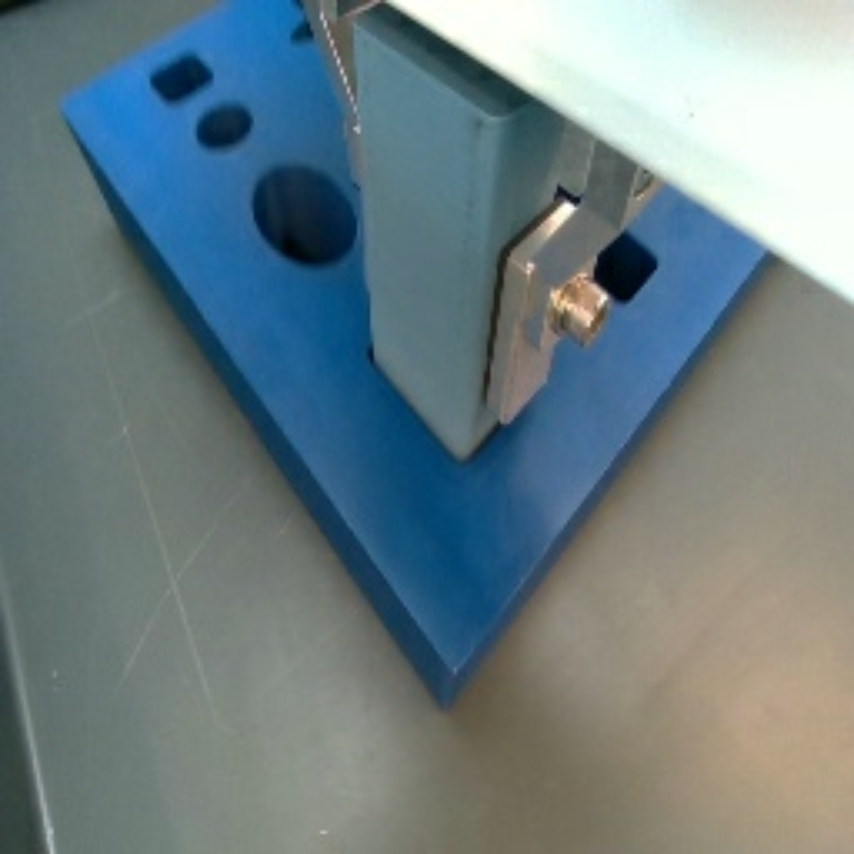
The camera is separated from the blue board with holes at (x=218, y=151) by 216 mm.
